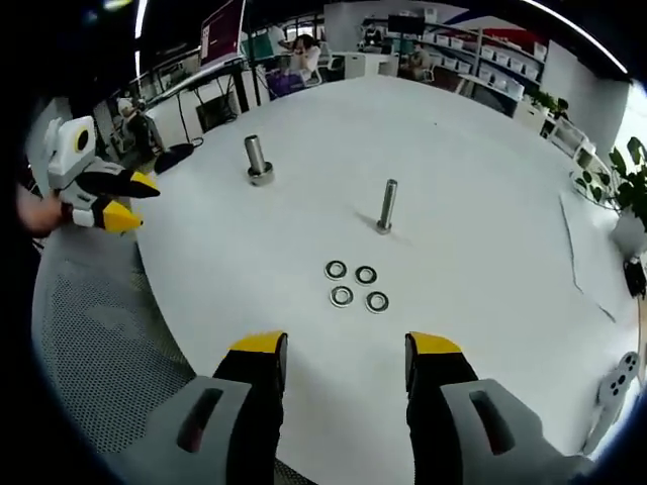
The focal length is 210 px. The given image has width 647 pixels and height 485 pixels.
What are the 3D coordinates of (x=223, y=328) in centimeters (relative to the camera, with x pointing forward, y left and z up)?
(16.0, 10.2, -7.8)

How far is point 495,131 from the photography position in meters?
0.43

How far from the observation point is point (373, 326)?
6.36 inches

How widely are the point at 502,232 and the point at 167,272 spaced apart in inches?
16.52

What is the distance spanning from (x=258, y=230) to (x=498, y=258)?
0.28 m

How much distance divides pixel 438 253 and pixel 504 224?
128mm

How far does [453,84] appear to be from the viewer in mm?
2959

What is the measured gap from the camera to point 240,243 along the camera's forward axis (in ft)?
0.71

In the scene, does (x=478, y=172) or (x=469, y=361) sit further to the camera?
(x=478, y=172)

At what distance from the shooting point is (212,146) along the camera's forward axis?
1.262 feet

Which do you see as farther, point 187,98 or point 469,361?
point 187,98

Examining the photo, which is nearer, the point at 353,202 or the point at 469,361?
the point at 469,361

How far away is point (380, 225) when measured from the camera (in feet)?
0.71

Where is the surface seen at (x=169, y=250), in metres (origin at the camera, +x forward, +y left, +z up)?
(0.214, 0.219, -0.011)

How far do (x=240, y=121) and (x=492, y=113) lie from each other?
90.9 centimetres

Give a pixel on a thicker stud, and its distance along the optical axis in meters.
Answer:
(257, 161), 0.251 meters

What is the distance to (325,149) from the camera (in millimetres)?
326

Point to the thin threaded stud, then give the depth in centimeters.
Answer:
(386, 207), 19.4 centimeters

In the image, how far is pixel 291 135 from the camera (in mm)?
367
